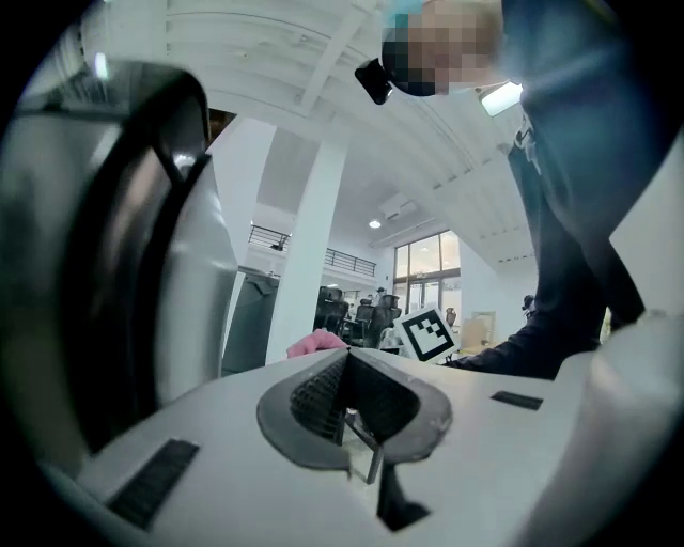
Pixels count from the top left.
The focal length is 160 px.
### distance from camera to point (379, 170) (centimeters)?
163 cm

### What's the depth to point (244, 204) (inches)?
92 in

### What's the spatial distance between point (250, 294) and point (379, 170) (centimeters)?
179 cm

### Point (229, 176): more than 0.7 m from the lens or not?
yep

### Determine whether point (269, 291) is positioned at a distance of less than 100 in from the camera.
yep

